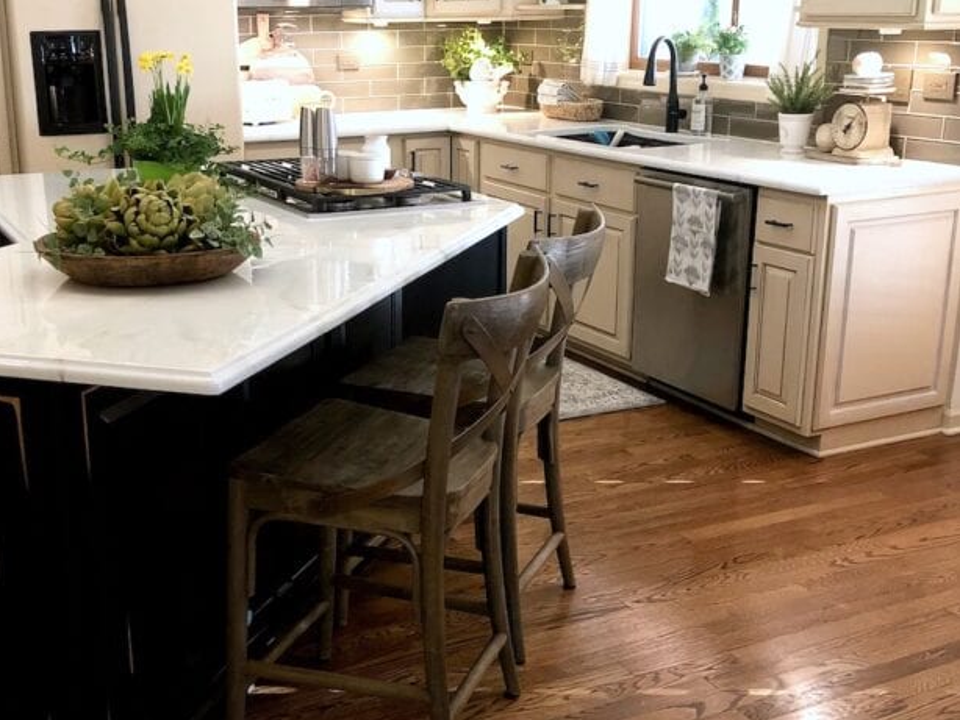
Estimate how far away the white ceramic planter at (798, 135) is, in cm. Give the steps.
Edge pixels: (795, 113), (795, 153)
True size ≈ 14.9 cm
Apparent size = 153 - 113 = 40 px
Focal length ≈ 1090 px
Depth = focal length × true size / apparent size = 1090 × 14.9 / 40 = 406.0 cm
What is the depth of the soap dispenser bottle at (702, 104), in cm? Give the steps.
Edge pixels: (702, 74), (699, 135)
True size ≈ 26.3 cm
Apparent size = √((702 - 699)² + (135 - 74)²) = 61 px
Depth = focal length × true size / apparent size = 1090 × 26.3 / 61 = 470.0 cm
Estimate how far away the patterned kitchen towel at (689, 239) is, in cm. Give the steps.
Edge pixels: (697, 185), (688, 290)
True size ≈ 36.2 cm
Apparent size = √((697 - 688)² + (290 - 185)²) = 105 px
Depth = focal length × true size / apparent size = 1090 × 36.2 / 105 = 375.8 cm
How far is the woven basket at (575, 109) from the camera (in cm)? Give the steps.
Edge pixels: (540, 109), (603, 109)
True size ≈ 30.4 cm
Apparent size = 603 - 540 = 63 px
Depth = focal length × true size / apparent size = 1090 × 30.4 / 63 = 526.0 cm
